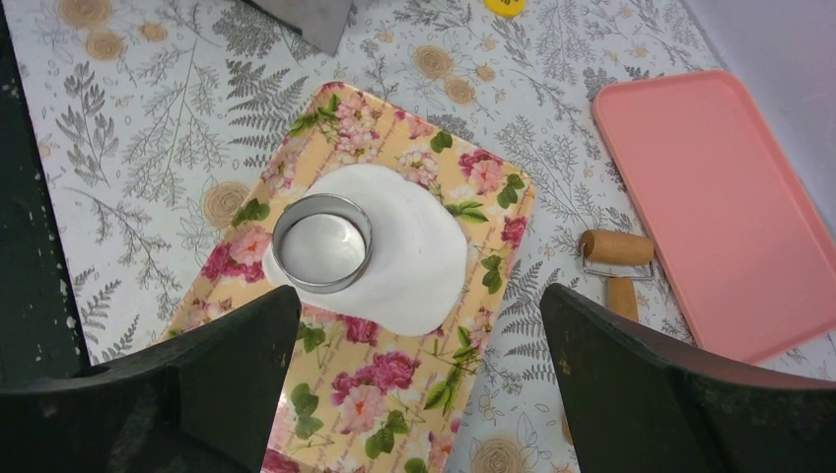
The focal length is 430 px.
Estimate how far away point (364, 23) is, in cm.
41.9
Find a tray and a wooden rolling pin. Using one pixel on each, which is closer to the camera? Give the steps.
Tray: pixel (727, 211), depth: about 44.8 cm
Wooden rolling pin: pixel (607, 246), depth: about 37.4 cm
Comparison: 37.4 < 44.8
Closer: wooden rolling pin
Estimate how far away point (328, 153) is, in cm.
36.4
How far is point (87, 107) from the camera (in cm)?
33.3
